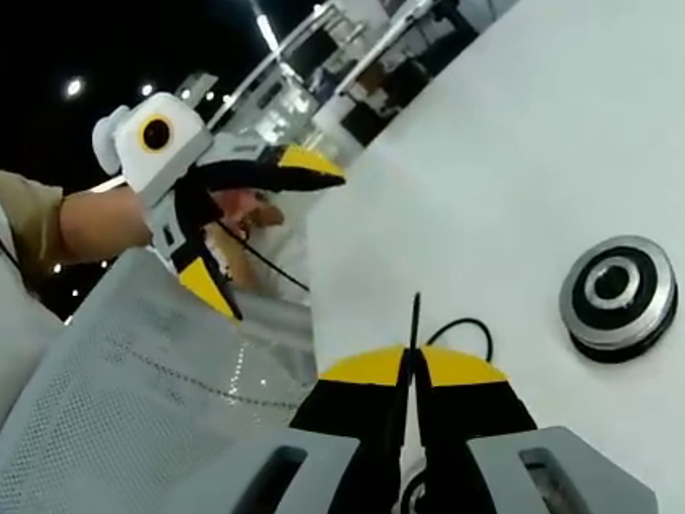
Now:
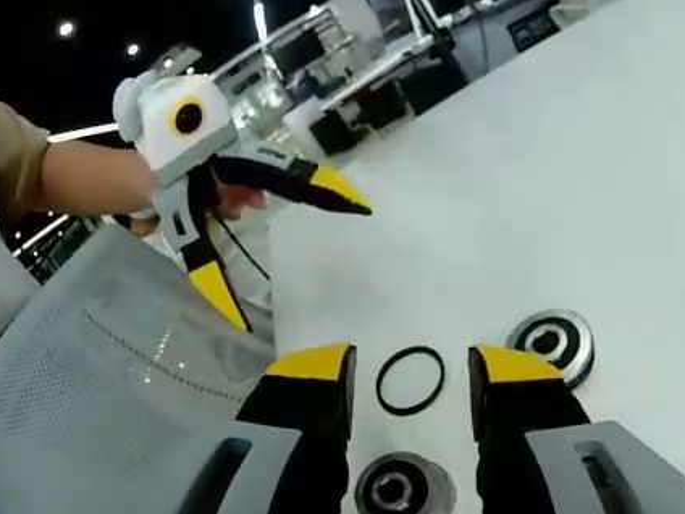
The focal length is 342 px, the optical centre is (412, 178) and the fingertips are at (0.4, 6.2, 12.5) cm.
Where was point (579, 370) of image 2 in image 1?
[662, 315]
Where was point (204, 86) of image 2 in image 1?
[168, 100]
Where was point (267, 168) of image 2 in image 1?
[243, 164]
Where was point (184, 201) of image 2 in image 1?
[173, 213]
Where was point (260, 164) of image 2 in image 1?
[236, 161]
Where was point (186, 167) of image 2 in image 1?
[169, 182]
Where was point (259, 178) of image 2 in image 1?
[240, 177]
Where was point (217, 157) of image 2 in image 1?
[197, 167]
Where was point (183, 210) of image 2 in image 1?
[172, 222]
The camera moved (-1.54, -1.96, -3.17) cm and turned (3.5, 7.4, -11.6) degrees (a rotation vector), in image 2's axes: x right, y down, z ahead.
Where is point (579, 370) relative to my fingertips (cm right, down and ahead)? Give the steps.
In image 1: (662, 315)
Lens distortion: too large to triangulate
Depth by eye ≈ 11.4 cm
Right of the camera ≈ 7.0 cm
Down from the camera ≈ 8.1 cm
From the fingertips = (right, down, depth) − fingertips = (7.0, 8.1, 11.4) − (0.4, 6.2, 12.5) = (6.6, 1.9, -1.1) cm
Would closing now pinch that exact spot? no
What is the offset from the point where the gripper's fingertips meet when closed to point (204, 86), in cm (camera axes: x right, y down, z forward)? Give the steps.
In image 1: (168, 100)
Lens distortion: too large to triangulate
Depth by eye ≈ 19.9 cm
Right of the camera ≈ -14.4 cm
Down from the camera ≈ -6.3 cm
From the fingertips = (right, down, depth) − fingertips = (-14.4, -6.3, 19.9) − (0.4, 6.2, 12.5) = (-14.8, -12.5, 7.4) cm
Would closing now pinch that exact spot? no
